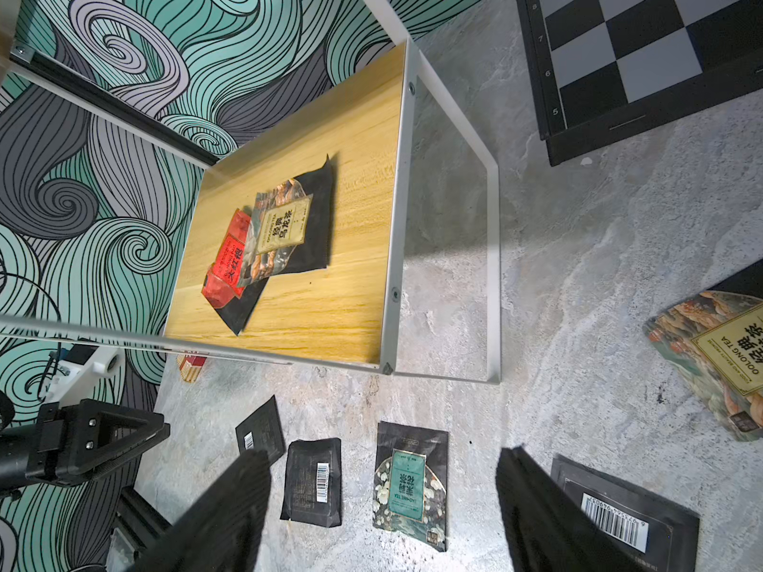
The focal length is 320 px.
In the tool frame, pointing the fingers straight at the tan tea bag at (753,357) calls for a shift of 22.1 cm right and 3.4 cm down.
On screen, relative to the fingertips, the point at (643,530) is lower.
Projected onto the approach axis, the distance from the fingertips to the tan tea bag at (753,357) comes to 9.0 cm.
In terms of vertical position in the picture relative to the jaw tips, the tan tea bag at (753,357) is further up.
